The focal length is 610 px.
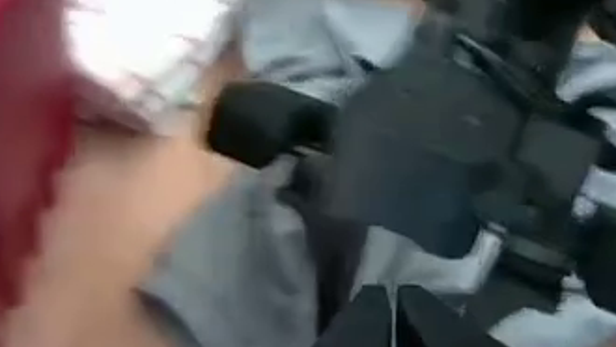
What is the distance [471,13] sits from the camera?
7.46 inches

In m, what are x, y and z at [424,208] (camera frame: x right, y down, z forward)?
(0.031, 0.009, 0.158)

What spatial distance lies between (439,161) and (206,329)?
198 millimetres

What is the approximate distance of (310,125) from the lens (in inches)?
9.23

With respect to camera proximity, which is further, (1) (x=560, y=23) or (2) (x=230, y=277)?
(2) (x=230, y=277)

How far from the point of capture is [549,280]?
0.643 feet

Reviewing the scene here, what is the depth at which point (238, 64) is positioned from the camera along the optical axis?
0.461 m

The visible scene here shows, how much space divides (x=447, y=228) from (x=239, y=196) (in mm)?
227

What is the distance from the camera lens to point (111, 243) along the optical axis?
1.150 ft

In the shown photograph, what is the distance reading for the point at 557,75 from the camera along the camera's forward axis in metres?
0.198

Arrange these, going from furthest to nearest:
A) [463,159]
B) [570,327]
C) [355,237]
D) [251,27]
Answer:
[251,27] > [570,327] > [355,237] > [463,159]

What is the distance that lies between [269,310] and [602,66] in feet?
1.115

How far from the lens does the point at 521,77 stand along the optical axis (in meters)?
0.175

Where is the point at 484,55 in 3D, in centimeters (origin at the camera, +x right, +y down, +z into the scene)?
(5.3, -3.5, 18.1)

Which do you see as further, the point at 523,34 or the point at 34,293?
the point at 34,293

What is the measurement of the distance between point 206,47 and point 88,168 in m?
0.124

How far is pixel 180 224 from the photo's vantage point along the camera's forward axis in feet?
1.179

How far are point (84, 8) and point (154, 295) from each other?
22.8 centimetres

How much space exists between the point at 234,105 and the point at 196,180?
0.158 meters

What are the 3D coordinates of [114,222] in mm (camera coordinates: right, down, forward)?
(-113, 29, 360)

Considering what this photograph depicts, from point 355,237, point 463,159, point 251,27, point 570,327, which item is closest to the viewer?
point 463,159

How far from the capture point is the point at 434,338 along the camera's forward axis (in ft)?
0.263

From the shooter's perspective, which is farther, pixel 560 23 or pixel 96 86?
pixel 96 86
